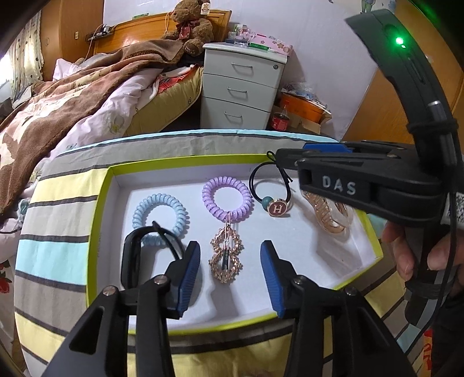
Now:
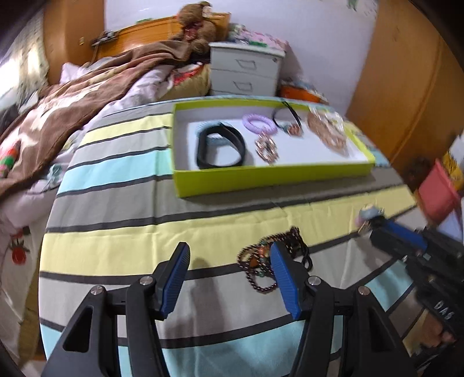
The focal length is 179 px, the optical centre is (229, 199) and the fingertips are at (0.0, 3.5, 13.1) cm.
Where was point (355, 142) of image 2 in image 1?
[363, 223]
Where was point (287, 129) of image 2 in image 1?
[268, 206]
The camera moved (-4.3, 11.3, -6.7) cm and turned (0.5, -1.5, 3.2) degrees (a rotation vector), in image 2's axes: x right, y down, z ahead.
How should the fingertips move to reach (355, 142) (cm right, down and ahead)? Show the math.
Match in image 1: (363, 223)
Lens distortion: too large to triangulate
Depth by eye ~ 23.0 cm
Right of the camera ~ 20.8 cm
Down from the camera ~ -9.4 cm
Offset = (right, down, depth) - fingertips = (20.8, -9.4, 23.0) - (0.0, 3.5, 13.1) = (20.8, -12.9, 9.9) cm
Between the fingers? no
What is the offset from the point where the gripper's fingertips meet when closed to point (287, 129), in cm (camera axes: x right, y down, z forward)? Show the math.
Match in image 1: (268, 206)
Lens distortion: too large to triangulate
Depth by eye ~ 24.2 cm
Right of the camera ~ 8.7 cm
Down from the camera ~ -10.5 cm
Offset = (right, down, depth) - fingertips = (8.7, -10.5, 24.2) - (0.0, 3.5, 13.1) = (8.7, -14.0, 11.1) cm
Between the fingers? no
